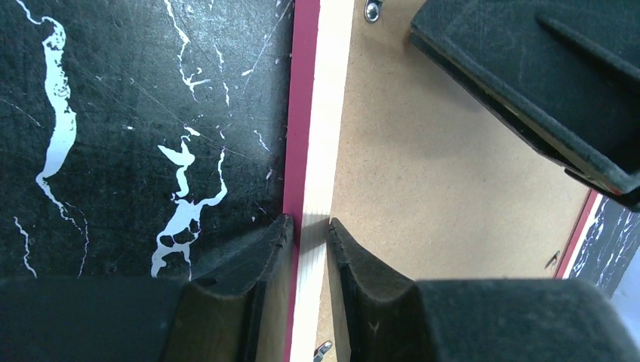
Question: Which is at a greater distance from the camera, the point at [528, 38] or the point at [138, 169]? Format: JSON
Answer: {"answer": "point at [138, 169]"}

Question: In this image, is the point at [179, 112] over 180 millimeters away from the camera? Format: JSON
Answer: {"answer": false}

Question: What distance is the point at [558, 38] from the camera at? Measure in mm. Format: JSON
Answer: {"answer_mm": 96}

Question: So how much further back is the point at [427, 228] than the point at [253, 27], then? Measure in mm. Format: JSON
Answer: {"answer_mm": 84}

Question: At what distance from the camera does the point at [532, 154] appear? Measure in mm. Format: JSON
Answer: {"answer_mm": 239}

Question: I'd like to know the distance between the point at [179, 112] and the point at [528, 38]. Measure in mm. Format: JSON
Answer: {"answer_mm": 118}

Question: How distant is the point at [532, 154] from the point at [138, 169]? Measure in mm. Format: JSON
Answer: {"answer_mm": 257}

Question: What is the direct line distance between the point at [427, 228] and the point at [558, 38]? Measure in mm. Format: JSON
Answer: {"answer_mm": 131}

